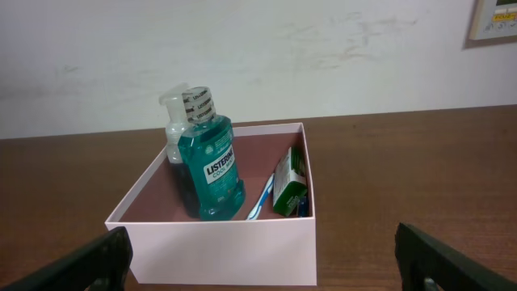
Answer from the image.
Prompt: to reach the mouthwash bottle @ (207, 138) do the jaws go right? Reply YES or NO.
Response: NO

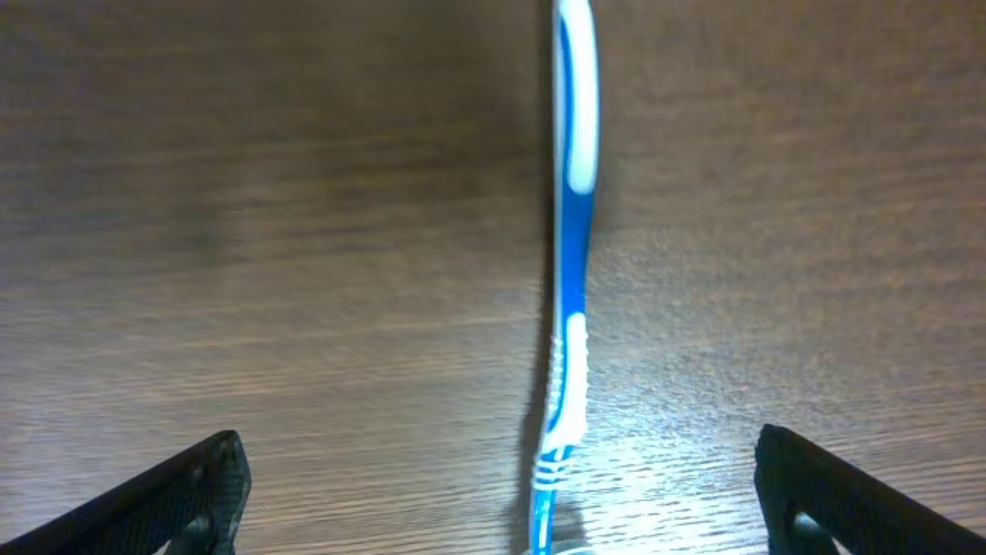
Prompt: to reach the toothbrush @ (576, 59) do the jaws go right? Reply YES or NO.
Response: YES

